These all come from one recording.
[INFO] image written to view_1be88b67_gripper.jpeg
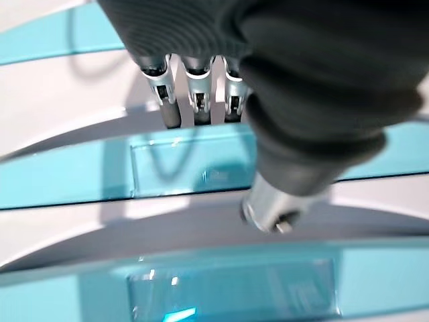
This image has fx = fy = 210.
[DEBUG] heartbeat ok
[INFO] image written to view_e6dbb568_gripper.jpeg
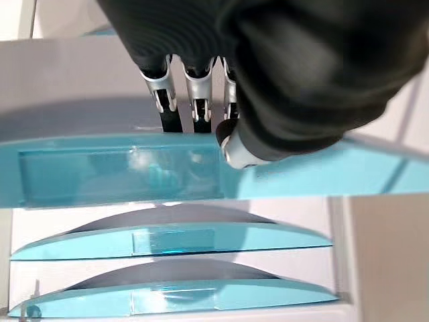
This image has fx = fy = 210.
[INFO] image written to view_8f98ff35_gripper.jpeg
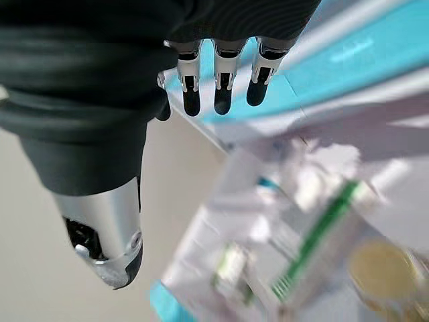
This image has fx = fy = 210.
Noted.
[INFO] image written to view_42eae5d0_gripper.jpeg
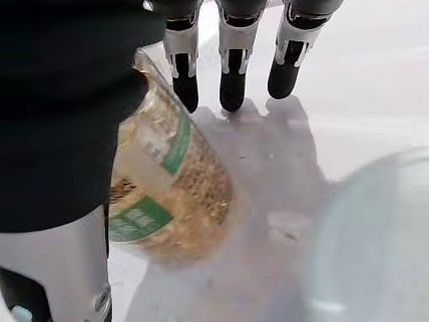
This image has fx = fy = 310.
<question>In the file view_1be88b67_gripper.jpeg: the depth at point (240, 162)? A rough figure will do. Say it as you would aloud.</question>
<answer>Ten centimetres.</answer>
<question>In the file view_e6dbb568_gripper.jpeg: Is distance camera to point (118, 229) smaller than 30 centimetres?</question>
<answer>Yes.</answer>
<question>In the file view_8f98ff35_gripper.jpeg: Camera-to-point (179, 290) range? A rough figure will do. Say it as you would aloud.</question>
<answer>Twenty-seven centimetres.</answer>
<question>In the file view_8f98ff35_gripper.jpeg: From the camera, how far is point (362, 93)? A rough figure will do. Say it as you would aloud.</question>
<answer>Sixteen centimetres.</answer>
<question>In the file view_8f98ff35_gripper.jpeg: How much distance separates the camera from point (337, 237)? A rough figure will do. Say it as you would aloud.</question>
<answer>Twenty-one centimetres.</answer>
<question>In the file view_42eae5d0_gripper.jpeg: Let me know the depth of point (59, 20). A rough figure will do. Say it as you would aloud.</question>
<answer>Four centimetres.</answer>
